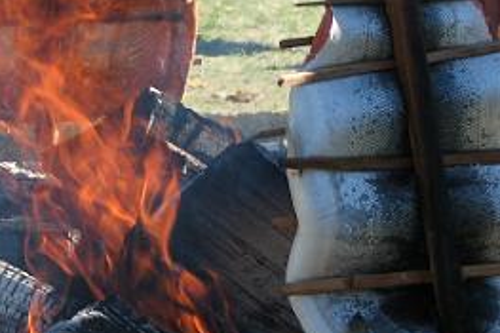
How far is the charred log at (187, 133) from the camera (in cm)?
606.6
